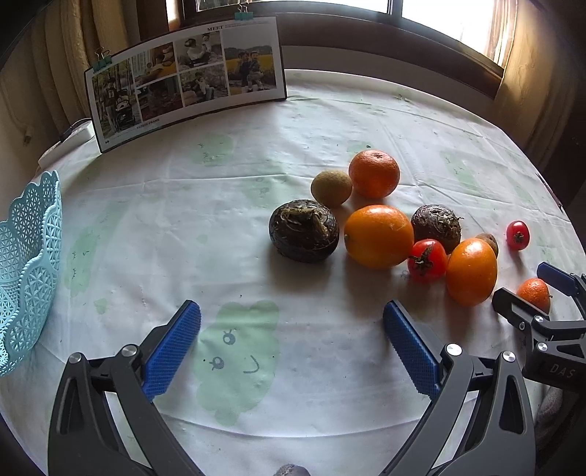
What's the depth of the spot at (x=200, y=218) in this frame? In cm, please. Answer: 14.9 centimeters.
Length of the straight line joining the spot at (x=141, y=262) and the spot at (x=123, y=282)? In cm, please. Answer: 1.9 centimeters.
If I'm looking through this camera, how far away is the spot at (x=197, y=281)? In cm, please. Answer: 12.2 centimeters.
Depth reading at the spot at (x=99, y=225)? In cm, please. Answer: 14.7 centimeters.
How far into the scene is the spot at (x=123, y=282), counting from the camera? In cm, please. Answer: 11.8 centimeters.
